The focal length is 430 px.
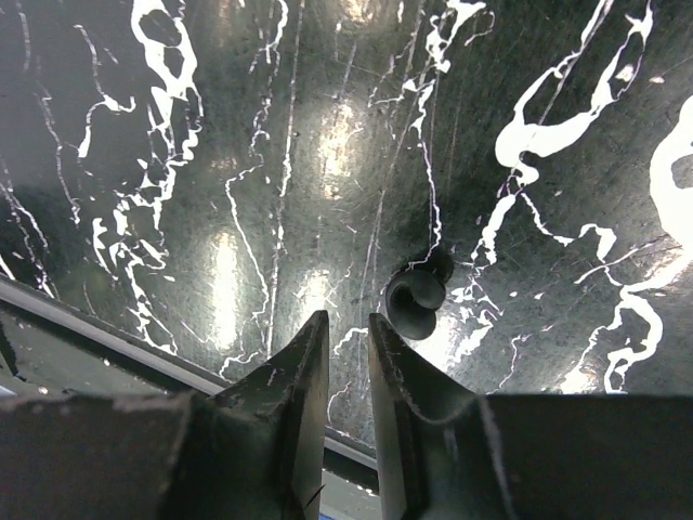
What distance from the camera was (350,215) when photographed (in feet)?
0.515

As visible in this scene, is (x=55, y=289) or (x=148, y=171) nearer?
(x=148, y=171)

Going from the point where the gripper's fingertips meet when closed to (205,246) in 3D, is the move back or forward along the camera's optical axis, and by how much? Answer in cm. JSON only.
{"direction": "forward", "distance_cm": 4.6}

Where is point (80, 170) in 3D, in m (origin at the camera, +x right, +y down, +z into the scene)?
(-0.128, -0.044, 0.199)

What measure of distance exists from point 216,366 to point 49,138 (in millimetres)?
143

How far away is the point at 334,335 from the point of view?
0.639 ft

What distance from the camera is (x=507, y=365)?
16.8 centimetres

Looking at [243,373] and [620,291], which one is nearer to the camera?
[620,291]

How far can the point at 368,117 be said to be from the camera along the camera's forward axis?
0.135 meters

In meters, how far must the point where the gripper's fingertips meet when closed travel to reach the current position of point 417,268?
0.033

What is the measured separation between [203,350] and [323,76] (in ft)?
0.563

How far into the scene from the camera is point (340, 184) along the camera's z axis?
0.152m

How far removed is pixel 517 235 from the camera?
13.8cm

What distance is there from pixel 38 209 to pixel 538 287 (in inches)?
9.91

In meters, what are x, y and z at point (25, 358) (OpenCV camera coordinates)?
(-0.264, 0.076, 0.340)

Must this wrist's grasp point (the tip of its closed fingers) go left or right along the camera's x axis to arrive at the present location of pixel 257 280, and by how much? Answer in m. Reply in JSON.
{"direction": "left", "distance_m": 0.041}

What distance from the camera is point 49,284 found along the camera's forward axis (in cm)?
26.7

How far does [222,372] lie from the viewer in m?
0.247

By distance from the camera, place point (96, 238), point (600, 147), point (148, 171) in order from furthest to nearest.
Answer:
point (96, 238), point (148, 171), point (600, 147)

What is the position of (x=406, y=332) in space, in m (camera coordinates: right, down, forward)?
(0.021, 0.026, 0.163)

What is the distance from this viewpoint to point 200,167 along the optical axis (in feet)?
0.560

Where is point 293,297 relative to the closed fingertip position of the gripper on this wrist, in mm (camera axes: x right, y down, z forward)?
(-24, -5, 42)

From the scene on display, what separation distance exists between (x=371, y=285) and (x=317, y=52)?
3.40 inches

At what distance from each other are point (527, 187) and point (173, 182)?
140 mm

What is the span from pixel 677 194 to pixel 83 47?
20.7 centimetres

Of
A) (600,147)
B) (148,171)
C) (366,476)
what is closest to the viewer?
(600,147)
